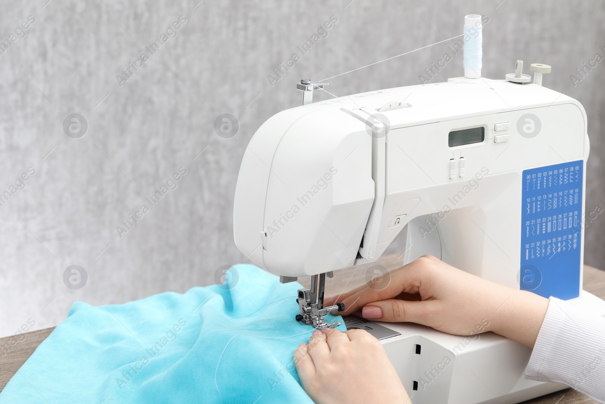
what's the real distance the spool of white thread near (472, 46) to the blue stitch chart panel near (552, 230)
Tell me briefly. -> Roughly 0.165 m in a straight line.
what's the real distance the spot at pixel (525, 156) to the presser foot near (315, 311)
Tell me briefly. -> Roughly 0.204 m in a straight line.
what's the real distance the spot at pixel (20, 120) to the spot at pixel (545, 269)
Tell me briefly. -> Roughly 0.665 m in a straight line.
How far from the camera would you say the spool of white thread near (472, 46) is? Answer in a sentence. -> The depth is 0.787 m.
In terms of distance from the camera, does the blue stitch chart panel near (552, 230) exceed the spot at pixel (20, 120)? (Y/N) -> N
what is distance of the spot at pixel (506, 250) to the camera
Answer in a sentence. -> It's roughly 0.764 m from the lens.
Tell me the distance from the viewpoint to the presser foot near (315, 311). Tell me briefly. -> Close to 0.728 m.
